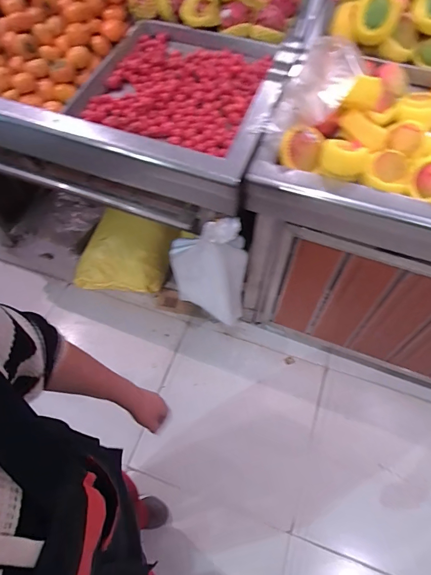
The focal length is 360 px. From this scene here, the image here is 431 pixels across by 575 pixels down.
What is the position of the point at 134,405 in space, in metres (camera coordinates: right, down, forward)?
(-0.139, 0.203, 0.619)

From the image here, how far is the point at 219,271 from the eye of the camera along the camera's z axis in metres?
1.168

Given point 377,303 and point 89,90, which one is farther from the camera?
point 377,303

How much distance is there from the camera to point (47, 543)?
0.798ft

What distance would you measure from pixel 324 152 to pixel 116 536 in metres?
0.833

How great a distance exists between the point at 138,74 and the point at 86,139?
265mm

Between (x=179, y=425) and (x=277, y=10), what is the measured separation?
135.8 centimetres

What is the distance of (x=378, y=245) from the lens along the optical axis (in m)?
0.897

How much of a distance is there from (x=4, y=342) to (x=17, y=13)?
1.078 m

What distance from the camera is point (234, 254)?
3.664ft

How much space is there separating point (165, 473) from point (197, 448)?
0.131 metres

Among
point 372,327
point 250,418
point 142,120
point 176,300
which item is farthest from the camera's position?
point 176,300

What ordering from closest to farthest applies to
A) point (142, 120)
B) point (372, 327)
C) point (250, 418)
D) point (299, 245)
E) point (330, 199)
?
point (330, 199) → point (142, 120) → point (299, 245) → point (372, 327) → point (250, 418)

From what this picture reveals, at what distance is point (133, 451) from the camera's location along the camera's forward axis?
4.129 ft

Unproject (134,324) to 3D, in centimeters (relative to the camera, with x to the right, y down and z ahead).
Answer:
(-34.0, 15.6, 150.9)

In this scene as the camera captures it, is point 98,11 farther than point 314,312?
No

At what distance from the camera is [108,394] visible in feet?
1.871

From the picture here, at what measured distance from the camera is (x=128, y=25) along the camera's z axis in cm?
102.5

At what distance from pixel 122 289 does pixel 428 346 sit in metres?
1.169

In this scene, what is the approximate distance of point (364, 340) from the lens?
1268 millimetres

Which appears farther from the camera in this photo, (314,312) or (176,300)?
(176,300)

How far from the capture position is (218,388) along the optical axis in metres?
1.393

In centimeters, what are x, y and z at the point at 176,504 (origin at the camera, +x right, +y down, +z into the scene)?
(-12.9, 72.1, 120.0)
